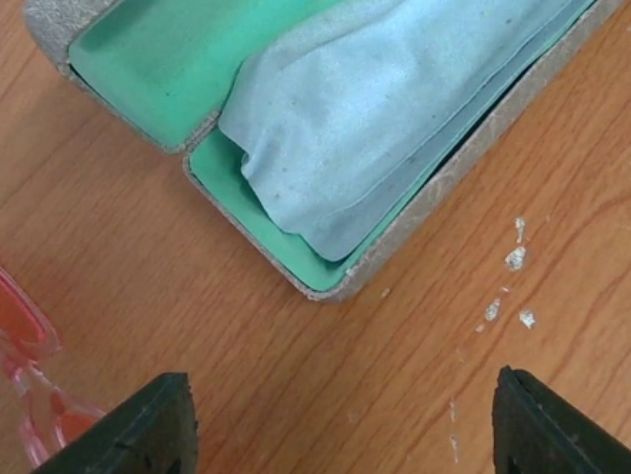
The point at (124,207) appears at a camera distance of 18.8 cm.
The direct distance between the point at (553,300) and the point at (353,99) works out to 8.2 cm.
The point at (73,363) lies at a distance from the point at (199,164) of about 7.3 cm.
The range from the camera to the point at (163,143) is 15.9 cm.
